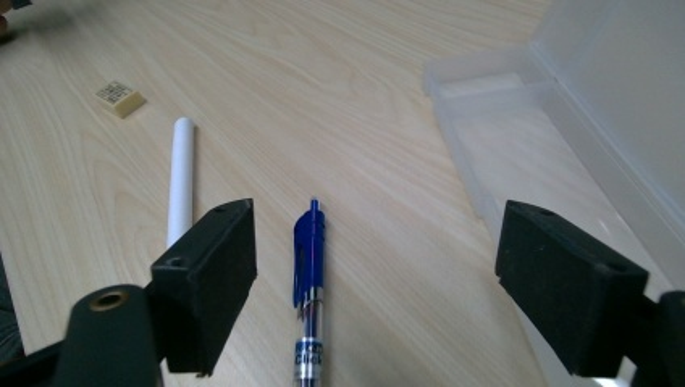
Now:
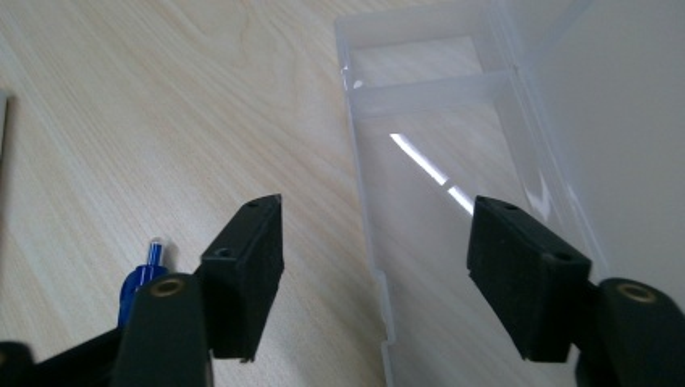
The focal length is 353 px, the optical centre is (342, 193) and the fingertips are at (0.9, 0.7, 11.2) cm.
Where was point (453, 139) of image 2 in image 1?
[517, 130]
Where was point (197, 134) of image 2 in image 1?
[329, 140]
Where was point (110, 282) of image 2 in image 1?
[279, 231]
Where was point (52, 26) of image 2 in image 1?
[217, 86]
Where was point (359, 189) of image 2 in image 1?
[456, 163]
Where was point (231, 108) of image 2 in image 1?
[351, 123]
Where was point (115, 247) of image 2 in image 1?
[280, 210]
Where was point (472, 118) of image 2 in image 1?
[528, 117]
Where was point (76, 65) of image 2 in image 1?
[236, 106]
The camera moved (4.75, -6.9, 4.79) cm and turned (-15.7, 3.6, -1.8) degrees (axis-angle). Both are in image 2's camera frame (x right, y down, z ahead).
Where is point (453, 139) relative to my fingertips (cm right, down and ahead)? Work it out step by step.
In image 1: (517, 130)
Lens distortion: small
Without the rotation = (517, 130) rotated by (15.7, -3.6, 1.8) degrees = (508, 32)
Shift in y = 32 - 139 = -107 px
Pixels from centre = 32 - 193 = -161 px
Depth = (focal length * move down - pixels from centre * move ahead) / shift = (353 * (-6.9) - (-161) * 4.79) / (-107) = (-2435.7 - (-771.19)) / (-107) = -1664.51 / (-107) = 15.6 cm
Right of the camera = (x - centre x) * depth / focal length = (453 - 342) * 15.6 / 353 = 4.9 cm
Down from the camera = (y - centre y) * depth / focal length = (139 - 193) * 15.6 / 353 = -2.4 cm
From the fingertips = (right, down, depth) - fingertips = (4.9, -2.4, 15.6) - (0.9, 0.7, 11.2) = (4.0, -3.1, 4.4) cm
Would closing now pinch that exact spot? no
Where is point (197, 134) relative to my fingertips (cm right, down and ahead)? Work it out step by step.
In image 1: (329, 140)
Lens distortion: small
Without the rotation = (329, 140) rotated by (15.7, -3.6, 1.8) degrees = (308, 33)
Shift in x = 308 - 197 = 111 px
Pixels from centre = 308 - 342 = -34 px
Depth = (focal length * move right - pixels from centre * move ahead) / shift = (353 * 4.75 - (-34) * 4.79) / 111 = (1676.75 - (-162.86)) / 111 = 1839.61 / 111 = 16.6 cm
Right of the camera = (x - centre x) * depth / focal length = (197 - 342) * 16.6 / 353 = -6.8 cm
Down from the camera = (y - centre y) * depth / focal length = (134 - 193) * 16.6 / 353 = -2.8 cm
From the fingertips = (right, down, depth) - fingertips = (-6.8, -2.8, 16.6) - (0.9, 0.7, 11.2) = (-7.7, -3.5, 5.4) cm
Would closing now pinch that exact spot? no
